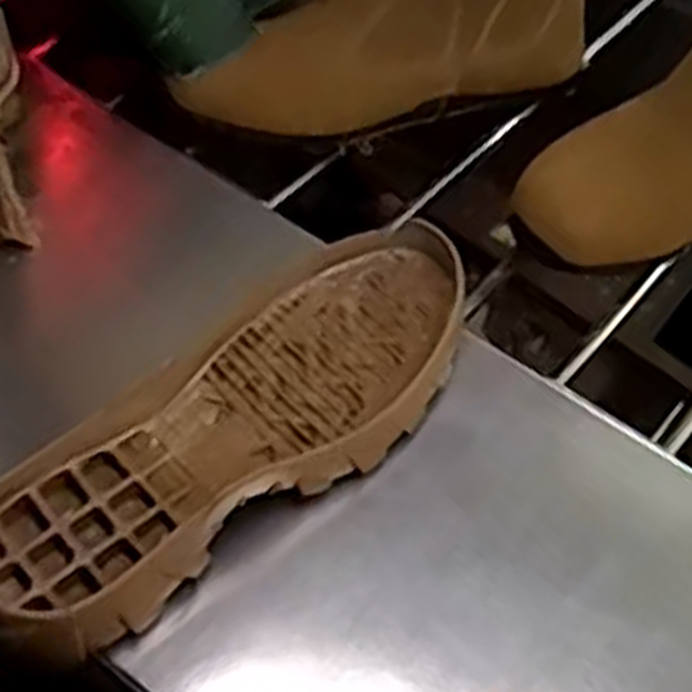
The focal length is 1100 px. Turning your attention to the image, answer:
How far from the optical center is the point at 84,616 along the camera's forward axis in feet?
1.45

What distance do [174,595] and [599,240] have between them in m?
0.30

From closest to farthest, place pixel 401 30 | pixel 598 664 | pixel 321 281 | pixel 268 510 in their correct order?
pixel 598 664 < pixel 268 510 < pixel 321 281 < pixel 401 30

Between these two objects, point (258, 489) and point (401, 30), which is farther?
point (401, 30)

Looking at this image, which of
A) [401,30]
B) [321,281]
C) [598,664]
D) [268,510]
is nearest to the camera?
[598,664]

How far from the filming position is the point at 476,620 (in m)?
0.48

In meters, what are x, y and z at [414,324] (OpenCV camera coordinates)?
(0.035, -0.011, 0.553)

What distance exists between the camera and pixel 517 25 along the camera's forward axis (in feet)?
2.19

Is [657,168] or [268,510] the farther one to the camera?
[657,168]

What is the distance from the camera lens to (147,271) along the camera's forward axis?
757 millimetres

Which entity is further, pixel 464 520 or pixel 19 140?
pixel 19 140

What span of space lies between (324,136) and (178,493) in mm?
268

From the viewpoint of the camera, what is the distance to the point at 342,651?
47.0 cm

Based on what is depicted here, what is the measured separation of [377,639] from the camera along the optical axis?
1.552ft

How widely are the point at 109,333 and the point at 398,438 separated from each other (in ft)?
1.05

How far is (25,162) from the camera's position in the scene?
66.4 cm

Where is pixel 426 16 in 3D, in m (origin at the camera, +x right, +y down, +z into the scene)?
(0.049, -0.198, 0.656)

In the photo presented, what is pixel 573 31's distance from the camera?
683 millimetres

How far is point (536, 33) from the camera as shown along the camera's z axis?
26.49 inches

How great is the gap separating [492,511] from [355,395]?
89mm

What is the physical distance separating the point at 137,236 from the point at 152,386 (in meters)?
0.24

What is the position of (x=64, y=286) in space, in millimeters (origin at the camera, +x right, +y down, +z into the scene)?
(-181, -39, 727)

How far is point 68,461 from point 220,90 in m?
0.26
